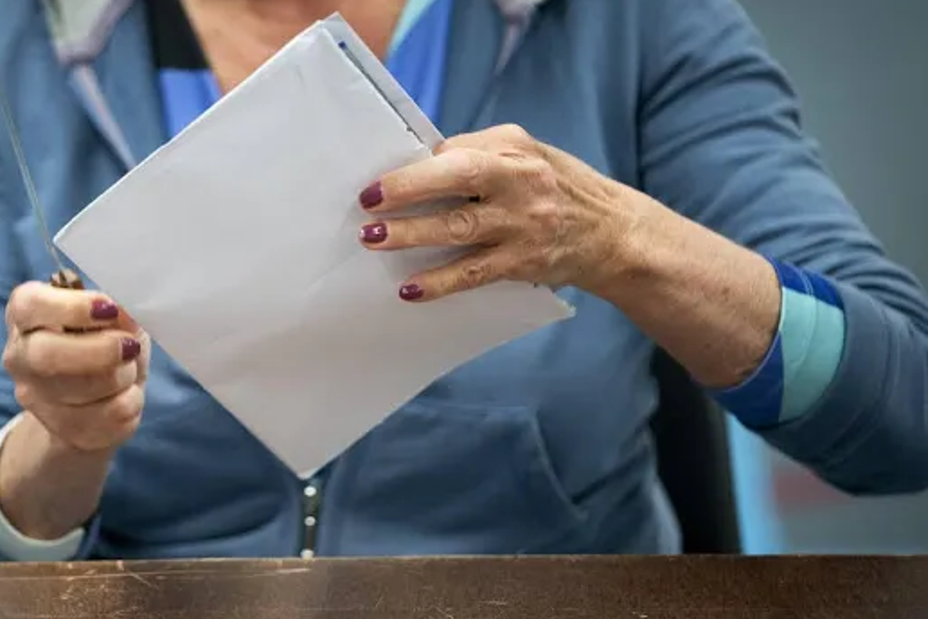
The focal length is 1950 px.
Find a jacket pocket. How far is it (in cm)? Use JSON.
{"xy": [454, 486], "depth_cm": 124.7}
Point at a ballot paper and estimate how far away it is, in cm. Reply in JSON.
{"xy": [290, 254], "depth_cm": 100.1}
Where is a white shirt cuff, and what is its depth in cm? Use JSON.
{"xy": [0, 522], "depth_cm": 117.8}
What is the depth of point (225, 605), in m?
0.99
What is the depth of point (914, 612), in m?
0.97
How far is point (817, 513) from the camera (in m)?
1.59
